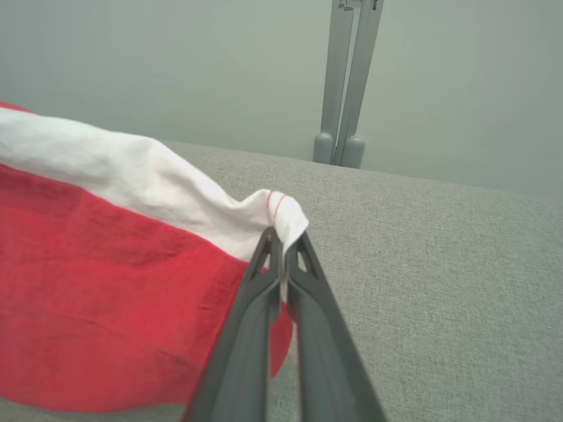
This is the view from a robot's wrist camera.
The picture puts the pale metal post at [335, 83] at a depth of 568 mm.
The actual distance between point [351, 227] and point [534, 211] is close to 209 mm.
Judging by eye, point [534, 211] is 325 mm from the camera.
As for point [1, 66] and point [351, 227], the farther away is point [1, 66].
